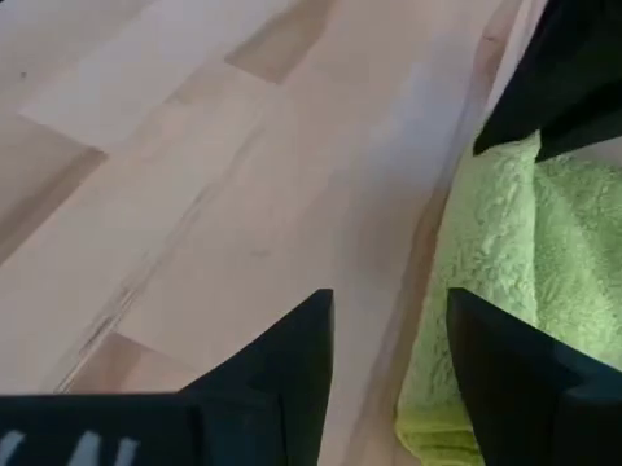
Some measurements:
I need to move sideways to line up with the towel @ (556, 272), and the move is 7.2 cm to the right.
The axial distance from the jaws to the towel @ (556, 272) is 5.6 cm.
